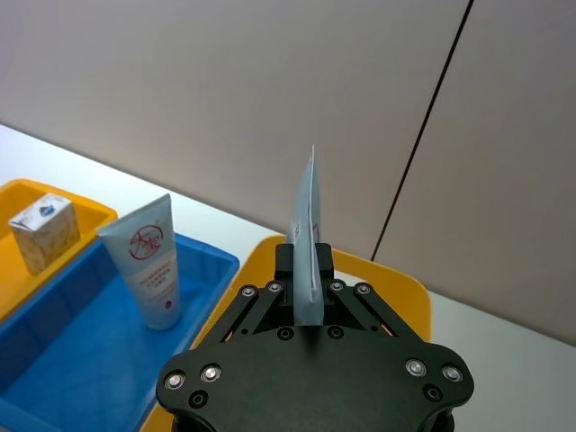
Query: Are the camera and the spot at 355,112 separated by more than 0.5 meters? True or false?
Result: False.
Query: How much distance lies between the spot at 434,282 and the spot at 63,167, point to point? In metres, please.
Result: 0.647
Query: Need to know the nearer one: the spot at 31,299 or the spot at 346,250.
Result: spot at 31,299
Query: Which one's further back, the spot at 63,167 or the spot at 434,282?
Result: spot at 63,167
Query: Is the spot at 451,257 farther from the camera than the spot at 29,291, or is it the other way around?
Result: spot at 451,257
